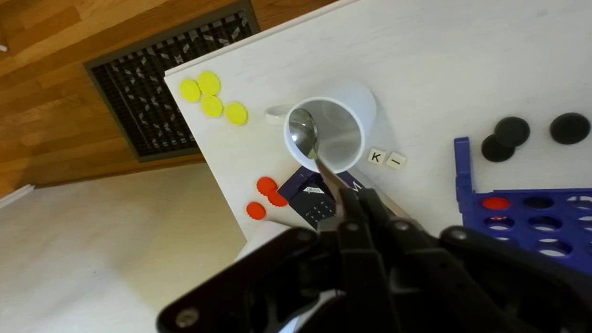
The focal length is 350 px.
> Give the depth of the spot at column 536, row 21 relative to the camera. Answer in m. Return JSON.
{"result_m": 0.317}
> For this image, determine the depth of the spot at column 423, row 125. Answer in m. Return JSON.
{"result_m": 0.401}
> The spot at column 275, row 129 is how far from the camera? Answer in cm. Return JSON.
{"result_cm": 47.8}
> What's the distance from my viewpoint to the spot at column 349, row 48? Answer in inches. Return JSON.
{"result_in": 15.3}
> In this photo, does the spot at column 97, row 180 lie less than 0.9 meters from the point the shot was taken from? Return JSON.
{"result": false}
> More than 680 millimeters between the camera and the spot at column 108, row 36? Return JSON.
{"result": true}
